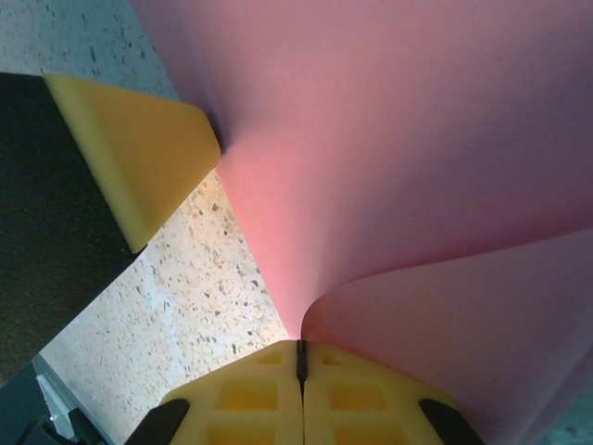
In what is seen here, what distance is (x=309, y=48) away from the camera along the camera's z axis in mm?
75

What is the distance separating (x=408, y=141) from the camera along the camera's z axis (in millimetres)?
68

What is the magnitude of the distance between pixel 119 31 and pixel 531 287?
0.459 feet

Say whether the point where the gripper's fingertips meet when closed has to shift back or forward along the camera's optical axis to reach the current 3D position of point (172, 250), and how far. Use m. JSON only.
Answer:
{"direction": "forward", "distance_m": 0.049}

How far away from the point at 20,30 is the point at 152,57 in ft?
0.410

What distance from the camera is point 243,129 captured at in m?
0.095

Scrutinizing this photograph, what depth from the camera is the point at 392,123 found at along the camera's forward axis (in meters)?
0.069

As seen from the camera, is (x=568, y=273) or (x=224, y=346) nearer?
(x=568, y=273)

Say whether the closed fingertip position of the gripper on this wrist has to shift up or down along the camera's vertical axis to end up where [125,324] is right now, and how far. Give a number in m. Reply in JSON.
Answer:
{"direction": "down", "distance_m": 0.021}

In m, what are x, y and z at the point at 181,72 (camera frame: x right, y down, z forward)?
(-0.034, -0.045, 0.106)

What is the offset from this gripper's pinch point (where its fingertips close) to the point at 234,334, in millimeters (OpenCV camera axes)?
(-24, 4, 36)

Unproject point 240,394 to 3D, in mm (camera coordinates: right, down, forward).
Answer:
(-11, 33, 71)

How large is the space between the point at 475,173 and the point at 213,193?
0.251 feet

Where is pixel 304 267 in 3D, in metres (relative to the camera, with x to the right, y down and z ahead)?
(0.002, 0.011, 0.095)

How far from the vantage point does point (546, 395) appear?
6.3 centimetres

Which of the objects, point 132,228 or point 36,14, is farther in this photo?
point 36,14

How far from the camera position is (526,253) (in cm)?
6.0

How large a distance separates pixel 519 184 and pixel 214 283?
9.9 cm

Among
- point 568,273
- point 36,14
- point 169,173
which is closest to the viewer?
point 568,273

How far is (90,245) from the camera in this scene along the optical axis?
6.7 cm

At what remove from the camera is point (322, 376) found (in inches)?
2.79

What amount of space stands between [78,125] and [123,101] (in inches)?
0.44

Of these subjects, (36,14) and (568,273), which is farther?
(36,14)

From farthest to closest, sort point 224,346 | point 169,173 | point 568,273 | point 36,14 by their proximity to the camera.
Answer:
point 36,14, point 224,346, point 169,173, point 568,273

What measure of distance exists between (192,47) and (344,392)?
9.4 cm

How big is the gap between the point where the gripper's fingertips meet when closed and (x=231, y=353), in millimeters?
51

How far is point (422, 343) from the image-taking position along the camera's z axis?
0.077 meters
